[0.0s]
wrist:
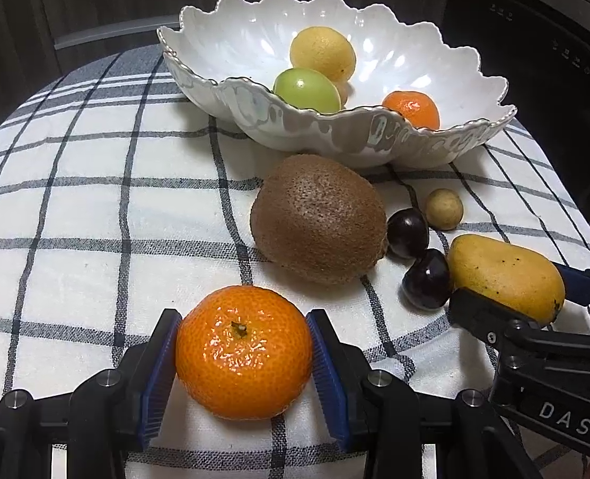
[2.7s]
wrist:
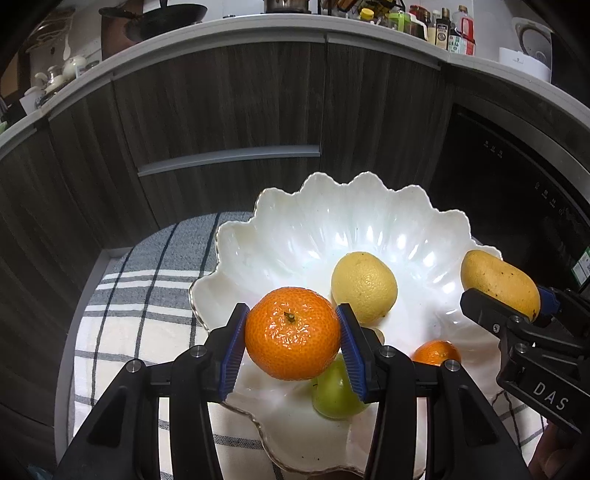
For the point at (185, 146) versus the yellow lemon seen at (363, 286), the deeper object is the point at (185, 146).
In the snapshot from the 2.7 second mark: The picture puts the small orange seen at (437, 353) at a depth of 13.3 centimetres.
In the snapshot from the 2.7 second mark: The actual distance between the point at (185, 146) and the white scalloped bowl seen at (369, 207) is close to 56.6 centimetres.
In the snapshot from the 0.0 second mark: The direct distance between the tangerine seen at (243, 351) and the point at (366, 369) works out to 3.6 centimetres.
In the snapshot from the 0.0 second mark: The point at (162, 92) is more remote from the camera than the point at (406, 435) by 20.0 centimetres.
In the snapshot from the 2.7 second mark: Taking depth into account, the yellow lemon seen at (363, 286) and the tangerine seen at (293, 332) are 9.1 centimetres apart.
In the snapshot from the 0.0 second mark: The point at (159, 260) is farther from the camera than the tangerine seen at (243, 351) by 6.5 centimetres.
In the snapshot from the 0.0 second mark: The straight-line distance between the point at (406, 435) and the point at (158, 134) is 23.6 centimetres.
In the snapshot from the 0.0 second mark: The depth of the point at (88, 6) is 49.6 centimetres.
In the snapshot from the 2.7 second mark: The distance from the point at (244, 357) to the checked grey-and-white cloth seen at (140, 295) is 15.8 centimetres.
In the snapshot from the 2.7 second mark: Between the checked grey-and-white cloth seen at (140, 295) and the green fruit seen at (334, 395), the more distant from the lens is the checked grey-and-white cloth.
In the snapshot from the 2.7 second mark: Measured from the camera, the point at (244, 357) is 14.5 centimetres away.
